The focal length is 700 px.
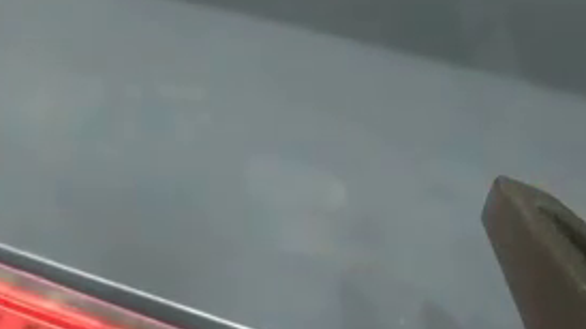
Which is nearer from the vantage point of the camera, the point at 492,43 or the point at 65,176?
the point at 65,176

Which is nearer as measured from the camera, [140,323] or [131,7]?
[140,323]

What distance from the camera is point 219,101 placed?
23.4 cm

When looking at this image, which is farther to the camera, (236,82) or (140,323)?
(236,82)

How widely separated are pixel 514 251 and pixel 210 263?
9.2cm

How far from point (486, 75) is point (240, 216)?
0.366 ft

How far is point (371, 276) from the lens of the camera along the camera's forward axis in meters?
0.196

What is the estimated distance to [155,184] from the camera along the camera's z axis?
0.206m

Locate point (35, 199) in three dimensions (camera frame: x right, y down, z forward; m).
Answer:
(-0.075, 0.010, 0.194)

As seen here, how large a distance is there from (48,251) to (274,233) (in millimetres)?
64

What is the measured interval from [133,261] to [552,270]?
0.368ft

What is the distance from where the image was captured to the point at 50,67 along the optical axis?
0.767 ft

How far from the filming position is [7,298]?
17.4 centimetres

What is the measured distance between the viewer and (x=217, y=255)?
0.192m

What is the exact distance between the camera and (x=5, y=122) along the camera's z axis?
0.213 m

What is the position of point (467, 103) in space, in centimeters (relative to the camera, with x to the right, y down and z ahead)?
(5.7, -2.0, 25.1)

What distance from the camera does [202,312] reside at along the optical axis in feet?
0.586

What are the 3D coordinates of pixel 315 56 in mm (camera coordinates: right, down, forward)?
(7, -38, 257)

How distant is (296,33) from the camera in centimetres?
26.5

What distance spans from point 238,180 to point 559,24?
0.153 meters
